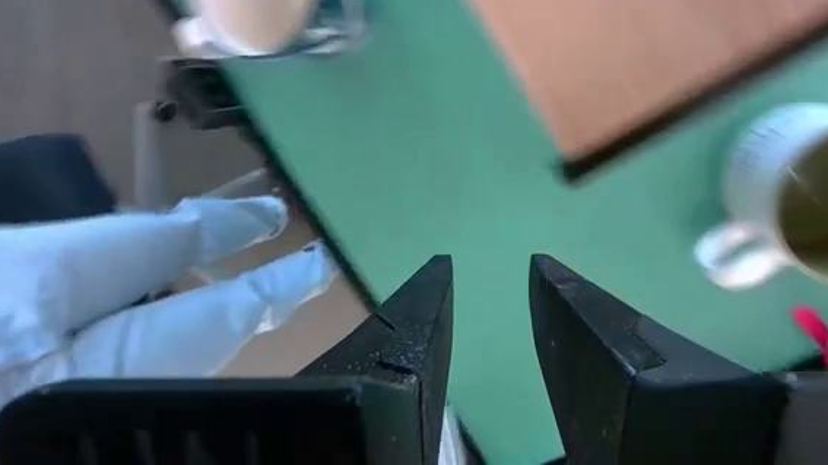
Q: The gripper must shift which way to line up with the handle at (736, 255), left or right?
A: right
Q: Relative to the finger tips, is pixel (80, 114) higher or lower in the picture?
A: higher
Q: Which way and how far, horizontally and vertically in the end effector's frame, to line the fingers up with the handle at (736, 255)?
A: right by 162 mm, down by 76 mm
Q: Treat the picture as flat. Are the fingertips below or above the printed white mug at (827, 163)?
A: below
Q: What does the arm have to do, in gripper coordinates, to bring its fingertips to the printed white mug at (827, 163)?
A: right by 236 mm, down by 30 mm, forward by 205 mm
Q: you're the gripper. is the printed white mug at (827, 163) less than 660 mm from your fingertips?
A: yep
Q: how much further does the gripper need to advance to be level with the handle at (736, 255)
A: approximately 163 mm
